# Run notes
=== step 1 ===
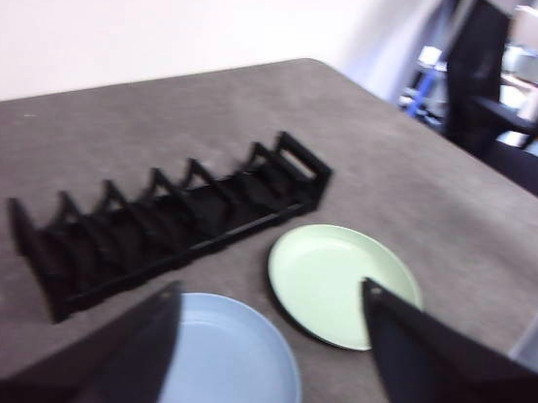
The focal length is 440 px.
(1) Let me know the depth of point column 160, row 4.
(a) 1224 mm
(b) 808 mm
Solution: (b) 808 mm
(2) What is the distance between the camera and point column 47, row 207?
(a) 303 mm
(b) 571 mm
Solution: (b) 571 mm
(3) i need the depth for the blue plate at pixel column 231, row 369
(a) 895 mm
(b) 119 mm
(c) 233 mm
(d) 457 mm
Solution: (d) 457 mm
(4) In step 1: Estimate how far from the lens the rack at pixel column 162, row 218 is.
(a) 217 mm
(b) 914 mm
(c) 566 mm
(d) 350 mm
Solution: (c) 566 mm
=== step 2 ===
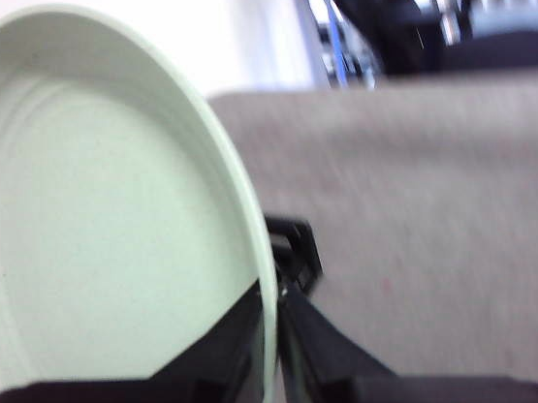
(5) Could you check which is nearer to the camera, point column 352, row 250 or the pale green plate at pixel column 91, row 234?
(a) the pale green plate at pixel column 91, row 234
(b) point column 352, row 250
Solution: (a) the pale green plate at pixel column 91, row 234
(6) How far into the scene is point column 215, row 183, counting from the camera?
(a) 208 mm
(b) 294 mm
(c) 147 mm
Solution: (c) 147 mm
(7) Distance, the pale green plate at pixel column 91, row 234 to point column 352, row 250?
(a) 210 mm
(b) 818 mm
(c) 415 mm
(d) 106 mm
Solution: (c) 415 mm
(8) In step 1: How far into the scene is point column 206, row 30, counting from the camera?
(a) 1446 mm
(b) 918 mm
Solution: (b) 918 mm
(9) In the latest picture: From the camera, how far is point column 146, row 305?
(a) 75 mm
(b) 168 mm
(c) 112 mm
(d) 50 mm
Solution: (b) 168 mm
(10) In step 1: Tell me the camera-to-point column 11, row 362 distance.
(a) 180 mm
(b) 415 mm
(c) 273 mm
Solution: (b) 415 mm
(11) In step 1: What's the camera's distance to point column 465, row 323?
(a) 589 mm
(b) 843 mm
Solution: (a) 589 mm
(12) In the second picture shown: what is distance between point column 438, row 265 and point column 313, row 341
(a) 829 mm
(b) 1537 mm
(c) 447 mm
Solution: (c) 447 mm
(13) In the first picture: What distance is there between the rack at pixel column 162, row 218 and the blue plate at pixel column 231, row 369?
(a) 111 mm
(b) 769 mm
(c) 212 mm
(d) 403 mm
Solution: (c) 212 mm
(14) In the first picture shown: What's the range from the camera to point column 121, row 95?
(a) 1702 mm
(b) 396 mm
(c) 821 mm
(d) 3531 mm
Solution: (c) 821 mm
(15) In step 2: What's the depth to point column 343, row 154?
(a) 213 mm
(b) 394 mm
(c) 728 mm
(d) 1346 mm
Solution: (c) 728 mm
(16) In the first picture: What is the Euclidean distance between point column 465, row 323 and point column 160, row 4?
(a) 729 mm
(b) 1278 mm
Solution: (a) 729 mm
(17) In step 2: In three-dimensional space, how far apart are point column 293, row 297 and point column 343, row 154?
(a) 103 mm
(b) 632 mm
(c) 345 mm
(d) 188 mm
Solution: (b) 632 mm
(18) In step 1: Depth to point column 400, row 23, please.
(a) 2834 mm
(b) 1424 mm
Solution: (b) 1424 mm
